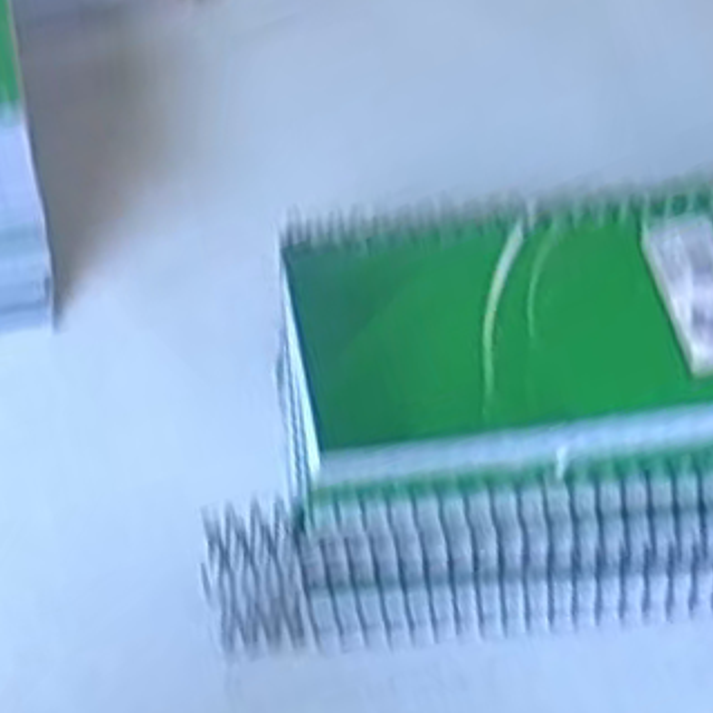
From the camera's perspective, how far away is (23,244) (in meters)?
0.435

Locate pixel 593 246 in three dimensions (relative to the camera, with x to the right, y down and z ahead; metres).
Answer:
(0.064, -0.029, 0.398)

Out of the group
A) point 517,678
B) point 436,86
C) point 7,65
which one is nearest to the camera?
point 517,678

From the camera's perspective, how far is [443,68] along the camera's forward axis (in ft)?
1.782

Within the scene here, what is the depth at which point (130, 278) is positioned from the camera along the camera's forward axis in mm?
465

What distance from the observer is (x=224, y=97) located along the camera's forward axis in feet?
1.715

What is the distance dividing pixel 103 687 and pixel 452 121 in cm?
25.2

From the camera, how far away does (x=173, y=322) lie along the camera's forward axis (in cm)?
45.7

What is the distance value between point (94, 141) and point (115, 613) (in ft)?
0.596

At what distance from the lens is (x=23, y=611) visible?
38.9 cm

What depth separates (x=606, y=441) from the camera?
35.8 cm

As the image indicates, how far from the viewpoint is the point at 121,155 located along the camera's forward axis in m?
0.494

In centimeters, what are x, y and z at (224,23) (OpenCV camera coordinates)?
(-5.1, -12.4, 54.5)

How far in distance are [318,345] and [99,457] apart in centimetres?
9.2

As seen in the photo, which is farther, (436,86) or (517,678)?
(436,86)

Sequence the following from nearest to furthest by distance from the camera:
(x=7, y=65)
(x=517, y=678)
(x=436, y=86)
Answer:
(x=517, y=678) → (x=7, y=65) → (x=436, y=86)

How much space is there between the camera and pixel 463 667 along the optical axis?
1.236ft

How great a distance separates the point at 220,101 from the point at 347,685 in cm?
23.7

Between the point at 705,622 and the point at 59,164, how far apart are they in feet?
0.846

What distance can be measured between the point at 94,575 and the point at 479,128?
8.85 inches

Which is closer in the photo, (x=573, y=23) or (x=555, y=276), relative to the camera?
(x=555, y=276)

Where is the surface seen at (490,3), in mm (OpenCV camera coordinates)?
(49, -132, 560)
